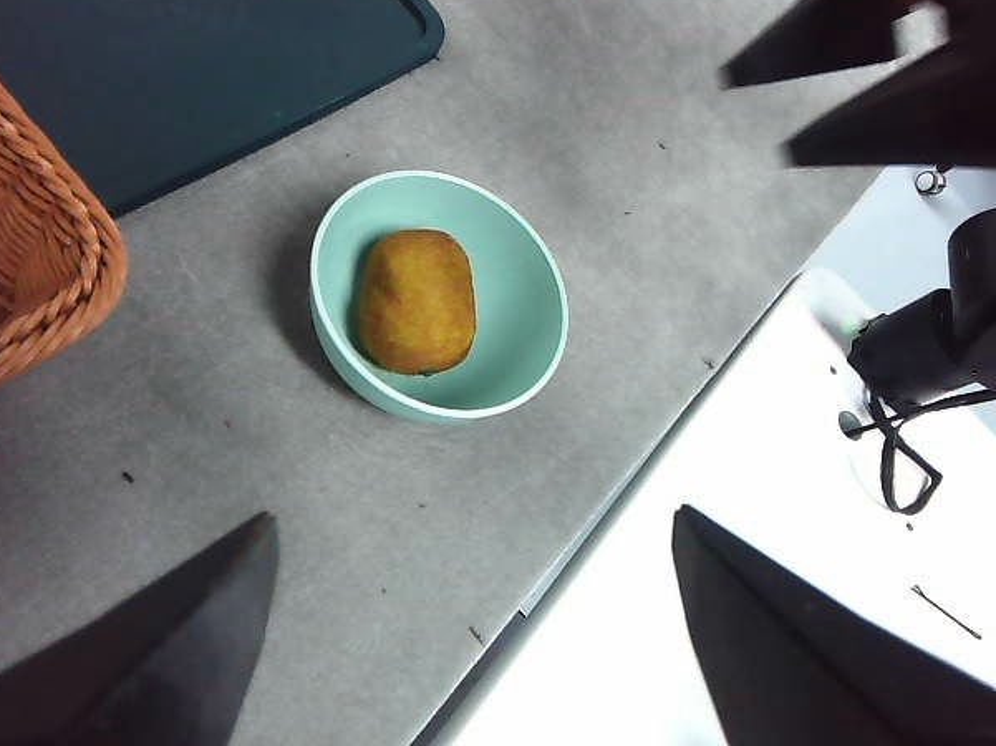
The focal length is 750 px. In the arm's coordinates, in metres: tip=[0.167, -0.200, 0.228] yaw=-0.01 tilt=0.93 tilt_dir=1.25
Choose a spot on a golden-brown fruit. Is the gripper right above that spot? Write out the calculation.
Golden-brown fruit: at (416, 302)
Spot straight below the gripper: (284, 673)
Offset right in the picture ≈ 0.034 m
Offset up in the picture ≈ 0.149 m
Picture right, in the arm's axes = (cos(yaw), sin(yaw)) = (cos(-0.01), sin(-0.01)) = (1.000, -0.010)
Picture up, in the arm's axes = (-sin(yaw), cos(yaw)) = (0.010, 1.000)
Move = offset right × picture right + offset up × picture up = 0.034 × (1.000, -0.010) + 0.149 × (0.010, 1.000) = (0.035, 0.149) m
New position = tip + move = (0.167, -0.200) + (0.035, 0.149) = (0.202, -0.051) m
Length of the move = √(0.035² + 0.149²) = 0.153 m
Lined up (within 0.02 m)? 0.153 ≥ 0.02, so no
